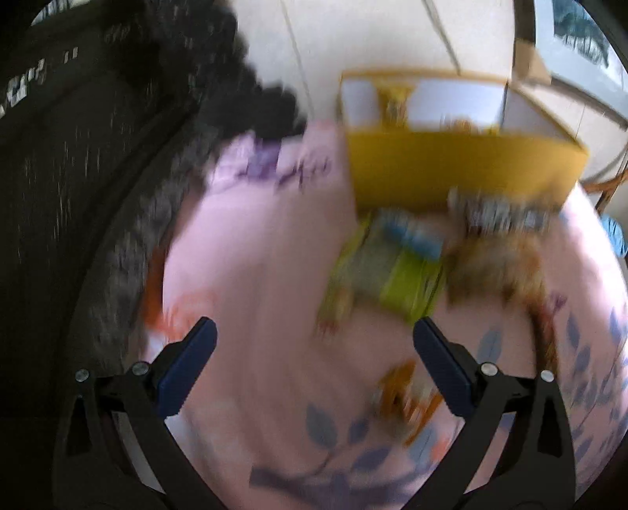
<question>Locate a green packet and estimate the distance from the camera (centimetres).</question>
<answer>column 388, row 270, 22 cm</answer>
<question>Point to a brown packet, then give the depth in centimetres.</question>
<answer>column 497, row 266, 17 cm</answer>
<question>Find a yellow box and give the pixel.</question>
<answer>column 464, row 172</answer>
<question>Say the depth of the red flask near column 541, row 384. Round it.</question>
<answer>No red flask in view.</answer>
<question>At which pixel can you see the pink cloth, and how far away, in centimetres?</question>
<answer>column 254, row 275, 28 cm</answer>
